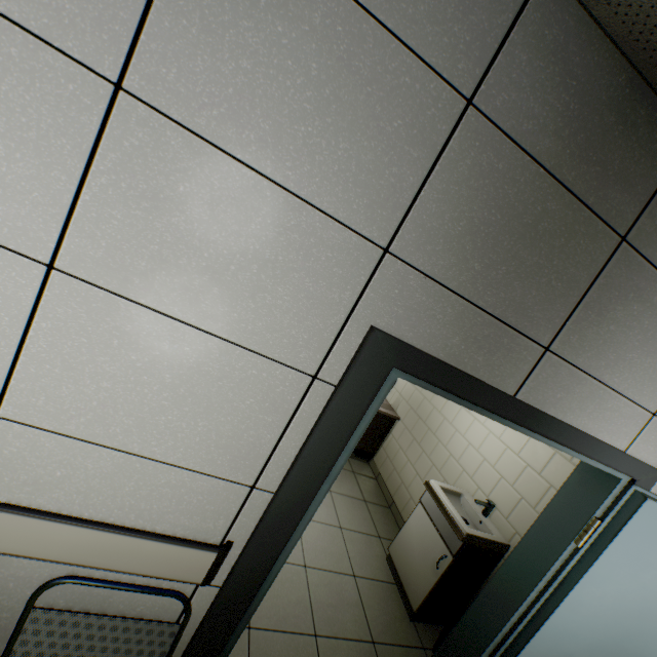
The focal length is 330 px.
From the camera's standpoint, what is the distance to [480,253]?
1133 mm

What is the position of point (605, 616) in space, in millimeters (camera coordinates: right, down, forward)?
(1537, 1600, 1825)

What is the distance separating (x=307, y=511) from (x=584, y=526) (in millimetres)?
1540

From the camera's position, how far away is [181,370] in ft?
3.39

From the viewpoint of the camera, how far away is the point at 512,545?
2752 mm

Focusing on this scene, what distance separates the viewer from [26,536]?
1.04m

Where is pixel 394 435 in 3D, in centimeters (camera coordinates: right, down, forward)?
(94, 153, 468)

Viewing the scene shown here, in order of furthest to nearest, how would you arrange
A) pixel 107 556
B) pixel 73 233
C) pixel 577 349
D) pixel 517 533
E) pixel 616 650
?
pixel 517 533, pixel 616 650, pixel 577 349, pixel 107 556, pixel 73 233

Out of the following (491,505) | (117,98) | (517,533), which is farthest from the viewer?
(491,505)

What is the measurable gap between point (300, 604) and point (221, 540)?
1.74 m

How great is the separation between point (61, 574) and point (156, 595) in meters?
0.35

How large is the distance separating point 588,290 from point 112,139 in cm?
165

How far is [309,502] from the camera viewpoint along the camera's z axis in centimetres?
127

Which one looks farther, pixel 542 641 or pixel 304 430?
pixel 542 641

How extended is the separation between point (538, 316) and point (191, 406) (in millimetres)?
1308

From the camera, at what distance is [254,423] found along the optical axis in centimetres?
115

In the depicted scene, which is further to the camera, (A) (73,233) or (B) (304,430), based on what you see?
(B) (304,430)

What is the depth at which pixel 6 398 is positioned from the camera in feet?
3.12

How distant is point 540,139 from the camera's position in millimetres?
1056

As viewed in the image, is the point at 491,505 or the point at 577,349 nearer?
the point at 577,349

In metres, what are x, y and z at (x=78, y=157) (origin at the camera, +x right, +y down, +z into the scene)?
(-0.62, -0.43, 0.82)

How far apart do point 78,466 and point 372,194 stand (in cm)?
127

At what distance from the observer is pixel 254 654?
6.66ft
